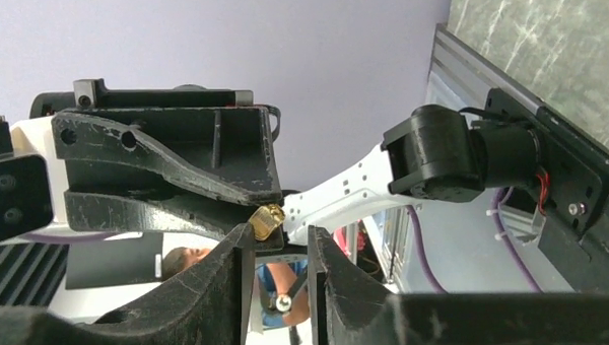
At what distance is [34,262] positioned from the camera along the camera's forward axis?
335.3cm

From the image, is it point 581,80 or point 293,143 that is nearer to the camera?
point 581,80

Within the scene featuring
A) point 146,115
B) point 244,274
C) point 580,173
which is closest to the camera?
point 244,274

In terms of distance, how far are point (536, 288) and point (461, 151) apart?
182 mm

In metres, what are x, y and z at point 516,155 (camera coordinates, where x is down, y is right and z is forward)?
(-0.016, 0.203, 0.425)

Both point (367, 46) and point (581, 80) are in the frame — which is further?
point (367, 46)

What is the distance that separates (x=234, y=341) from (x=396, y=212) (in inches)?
33.91

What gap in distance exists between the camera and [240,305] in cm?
12.3

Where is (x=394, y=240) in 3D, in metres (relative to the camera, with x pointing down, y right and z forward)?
(0.153, 0.200, 0.986)

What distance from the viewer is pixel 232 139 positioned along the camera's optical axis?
8.50 inches

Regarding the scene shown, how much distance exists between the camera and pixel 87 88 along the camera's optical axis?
0.702ft

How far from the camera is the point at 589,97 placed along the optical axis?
14.94 inches

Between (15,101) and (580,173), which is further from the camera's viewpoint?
(15,101)

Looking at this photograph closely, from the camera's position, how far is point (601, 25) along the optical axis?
1.178ft

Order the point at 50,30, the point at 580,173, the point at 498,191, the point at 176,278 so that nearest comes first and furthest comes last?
1. the point at 176,278
2. the point at 580,173
3. the point at 498,191
4. the point at 50,30

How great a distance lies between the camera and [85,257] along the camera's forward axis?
0.95m

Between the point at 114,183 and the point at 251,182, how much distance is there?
0.09 metres

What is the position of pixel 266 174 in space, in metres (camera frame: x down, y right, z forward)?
(0.001, -0.015, 0.178)

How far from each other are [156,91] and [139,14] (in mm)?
447

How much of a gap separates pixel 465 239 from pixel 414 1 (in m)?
0.35

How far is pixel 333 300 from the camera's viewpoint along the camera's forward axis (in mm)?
80

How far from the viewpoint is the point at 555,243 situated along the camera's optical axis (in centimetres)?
42.6

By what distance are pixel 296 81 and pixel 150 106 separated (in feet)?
1.58
